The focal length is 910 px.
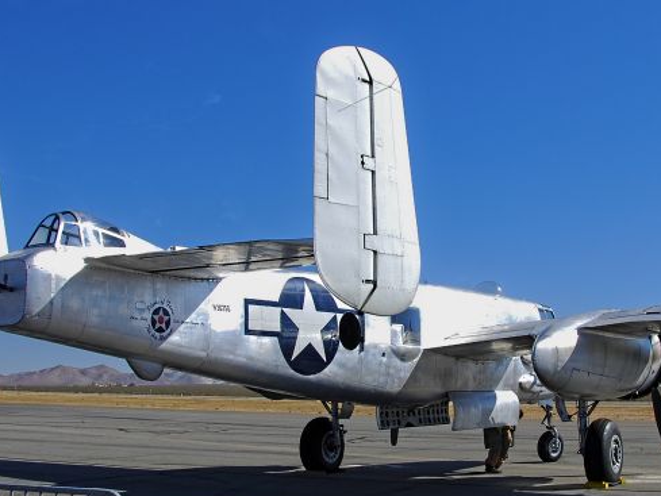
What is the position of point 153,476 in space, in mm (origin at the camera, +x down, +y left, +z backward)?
(4452, 3450, -17656)

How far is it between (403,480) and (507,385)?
3268 mm

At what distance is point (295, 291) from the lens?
16071mm

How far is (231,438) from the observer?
1165 inches

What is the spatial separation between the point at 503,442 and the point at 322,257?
1068 centimetres

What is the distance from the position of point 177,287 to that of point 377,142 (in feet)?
14.9

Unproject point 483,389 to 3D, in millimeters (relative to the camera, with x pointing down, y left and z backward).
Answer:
(2931, -3152, -18931)

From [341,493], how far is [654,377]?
613 cm

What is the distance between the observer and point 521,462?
21.7 m

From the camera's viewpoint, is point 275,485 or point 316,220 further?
point 275,485

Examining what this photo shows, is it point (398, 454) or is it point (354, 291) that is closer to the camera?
point (354, 291)

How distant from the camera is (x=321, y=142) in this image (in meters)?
10.6

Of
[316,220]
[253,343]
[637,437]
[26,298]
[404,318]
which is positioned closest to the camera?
[316,220]

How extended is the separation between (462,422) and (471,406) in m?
0.39

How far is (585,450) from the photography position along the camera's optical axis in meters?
16.4

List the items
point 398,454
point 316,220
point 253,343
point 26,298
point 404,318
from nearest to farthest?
point 316,220 < point 26,298 < point 253,343 < point 404,318 < point 398,454

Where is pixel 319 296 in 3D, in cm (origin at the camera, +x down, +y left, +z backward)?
(88, 20, -1648)

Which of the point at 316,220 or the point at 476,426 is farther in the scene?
the point at 476,426

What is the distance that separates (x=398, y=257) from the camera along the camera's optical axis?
1085cm

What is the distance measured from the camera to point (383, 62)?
11.4 m

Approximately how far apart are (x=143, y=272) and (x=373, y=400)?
5.91m

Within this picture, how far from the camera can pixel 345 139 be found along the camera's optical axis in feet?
35.5

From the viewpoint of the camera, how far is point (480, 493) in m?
15.8
